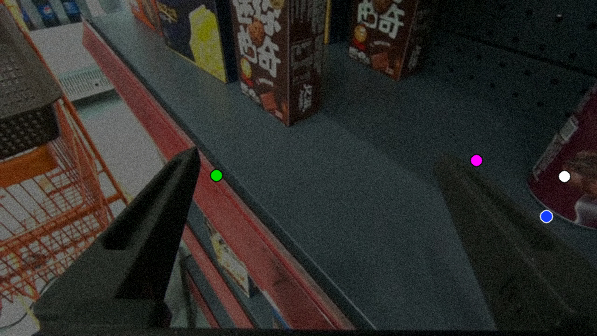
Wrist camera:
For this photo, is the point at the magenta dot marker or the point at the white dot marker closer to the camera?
The closer one is the point at the white dot marker.
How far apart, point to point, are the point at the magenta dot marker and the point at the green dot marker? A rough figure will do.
About 25 cm apart.
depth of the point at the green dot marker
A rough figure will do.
Somewhere near 29 cm.
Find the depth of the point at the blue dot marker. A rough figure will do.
Close to 24 cm.
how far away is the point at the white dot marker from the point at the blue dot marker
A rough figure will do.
It comes to 4 cm.
